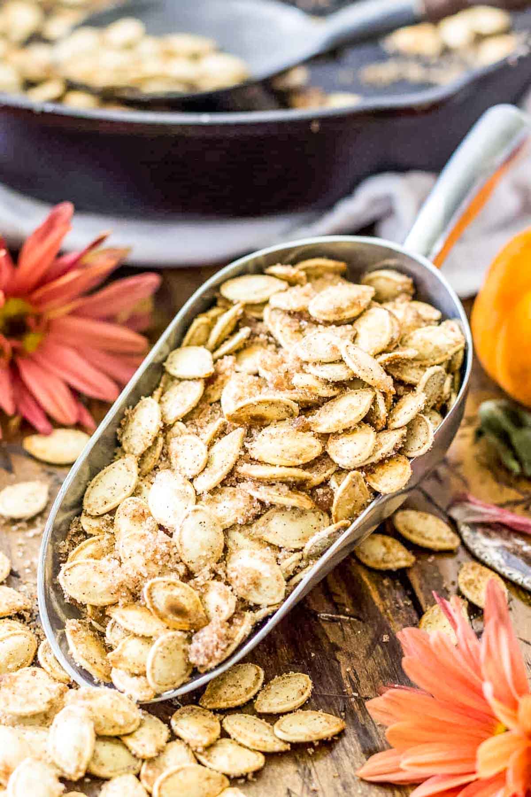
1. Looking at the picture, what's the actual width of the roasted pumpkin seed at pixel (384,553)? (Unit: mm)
10
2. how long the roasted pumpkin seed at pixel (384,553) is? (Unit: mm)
17
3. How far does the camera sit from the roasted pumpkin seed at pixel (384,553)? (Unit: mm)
377
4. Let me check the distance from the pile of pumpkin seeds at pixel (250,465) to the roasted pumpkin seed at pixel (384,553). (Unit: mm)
58
